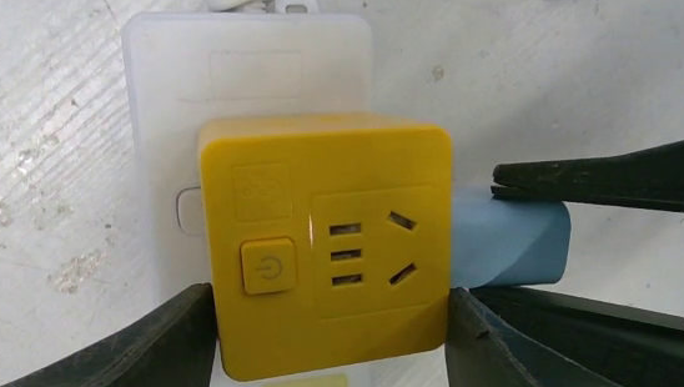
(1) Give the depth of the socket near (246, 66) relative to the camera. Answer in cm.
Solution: 17.0
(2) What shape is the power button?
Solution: Square
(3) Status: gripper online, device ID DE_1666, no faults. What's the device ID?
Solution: The device ID is DE_1666
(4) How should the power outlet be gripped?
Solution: By its sides, avoiding the button
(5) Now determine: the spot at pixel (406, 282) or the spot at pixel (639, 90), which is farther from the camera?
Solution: spot at pixel (639, 90)
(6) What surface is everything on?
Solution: A pale, scuffed surface with marks and specks on it.
